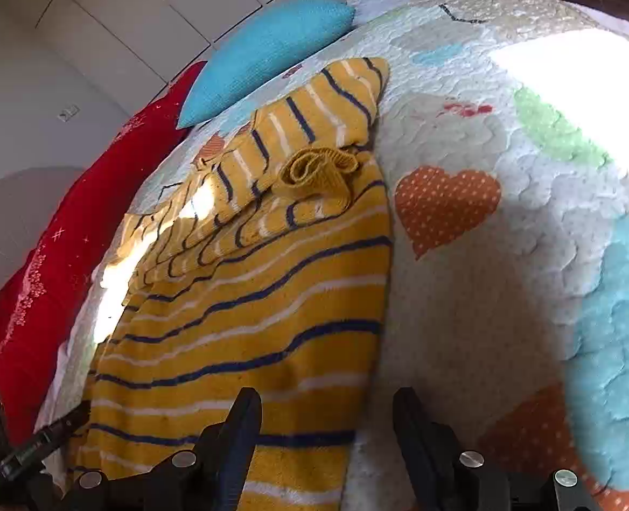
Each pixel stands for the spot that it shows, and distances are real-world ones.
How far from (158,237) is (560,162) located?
1.175 feet

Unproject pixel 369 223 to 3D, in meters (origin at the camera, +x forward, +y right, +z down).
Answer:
(0.160, 0.027, -0.016)

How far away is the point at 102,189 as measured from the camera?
68.4 cm

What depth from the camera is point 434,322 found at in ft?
0.392

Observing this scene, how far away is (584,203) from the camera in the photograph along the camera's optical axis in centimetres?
10.4

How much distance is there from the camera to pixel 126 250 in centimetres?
38.4

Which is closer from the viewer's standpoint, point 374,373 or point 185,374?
point 374,373

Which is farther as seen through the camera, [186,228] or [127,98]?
[127,98]

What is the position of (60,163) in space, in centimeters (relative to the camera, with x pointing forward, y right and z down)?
(147.2, -148.3, -61.0)

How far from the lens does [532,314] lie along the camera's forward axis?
96 mm

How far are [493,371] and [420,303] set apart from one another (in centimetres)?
4.2

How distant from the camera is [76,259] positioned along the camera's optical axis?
594mm

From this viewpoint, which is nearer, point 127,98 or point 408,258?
point 408,258

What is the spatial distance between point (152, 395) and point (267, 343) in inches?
4.35

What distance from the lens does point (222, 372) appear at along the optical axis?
162 millimetres

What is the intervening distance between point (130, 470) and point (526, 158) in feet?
0.991

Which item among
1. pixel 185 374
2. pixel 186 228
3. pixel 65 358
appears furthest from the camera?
pixel 65 358

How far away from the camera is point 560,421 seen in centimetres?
7.0

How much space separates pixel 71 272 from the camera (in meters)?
0.581

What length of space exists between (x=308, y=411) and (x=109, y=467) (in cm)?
17.3

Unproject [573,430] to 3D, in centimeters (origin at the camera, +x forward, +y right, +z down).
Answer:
(6.6, 7.9, 4.9)

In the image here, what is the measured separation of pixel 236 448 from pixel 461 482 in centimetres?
6.2

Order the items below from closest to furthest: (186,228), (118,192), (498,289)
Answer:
(498,289) → (186,228) → (118,192)
